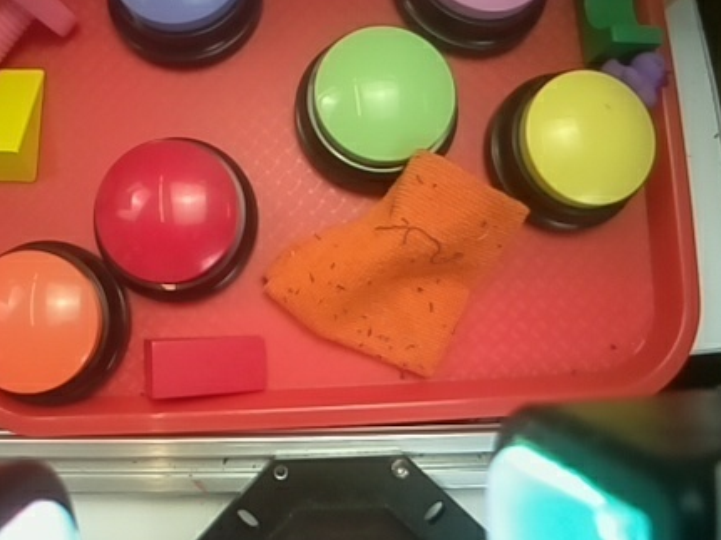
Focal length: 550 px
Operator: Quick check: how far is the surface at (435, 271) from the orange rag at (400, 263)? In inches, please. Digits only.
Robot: 1
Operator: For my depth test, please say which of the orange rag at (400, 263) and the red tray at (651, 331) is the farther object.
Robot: red tray
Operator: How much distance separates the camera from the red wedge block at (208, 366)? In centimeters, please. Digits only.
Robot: 28
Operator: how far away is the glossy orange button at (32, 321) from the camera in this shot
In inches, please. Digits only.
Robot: 10
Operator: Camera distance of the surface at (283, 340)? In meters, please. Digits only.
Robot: 0.30
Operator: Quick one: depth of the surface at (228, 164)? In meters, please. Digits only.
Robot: 0.28
